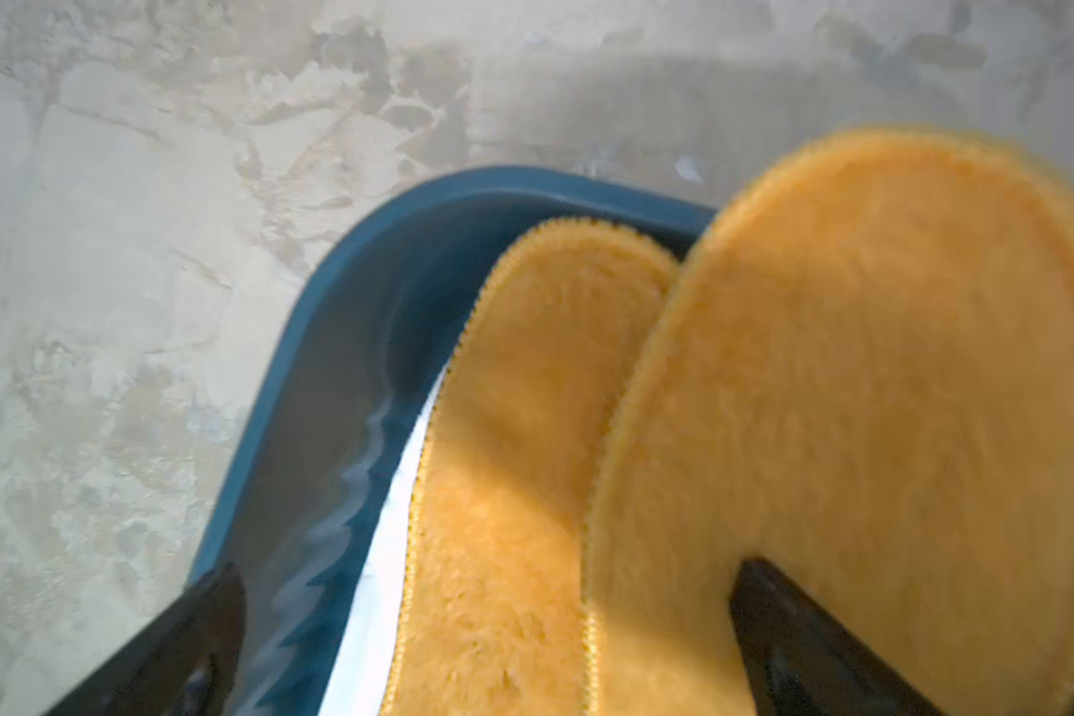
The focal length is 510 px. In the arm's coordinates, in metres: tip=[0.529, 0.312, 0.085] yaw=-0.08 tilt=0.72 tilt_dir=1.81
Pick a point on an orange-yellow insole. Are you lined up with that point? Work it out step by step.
Orange-yellow insole: pixel (877, 419)
Spot straight below the gripper: (532, 553)
Gap right in the image ≈ 0.067 m
Gap up in the image ≈ 0.031 m
Image right, in the arm's axes = (cos(yaw), sin(yaw)) = (cos(-0.08), sin(-0.08)) = (0.997, -0.080)
Image up, in the arm's axes = (-sin(yaw), cos(yaw)) = (0.080, 0.997)
Move = gap right · image right + gap up · image up = 0.067 · (0.997, -0.080) + 0.031 · (0.080, 0.997) = (0.069, 0.026) m
Goal = tip + move = (0.529, 0.312) + (0.069, 0.026) = (0.598, 0.338) m
Distance to move = √(0.069² + 0.026²) = 0.074 m
Lined up (within 0.02 m)? 0.074 ≥ 0.02, so no
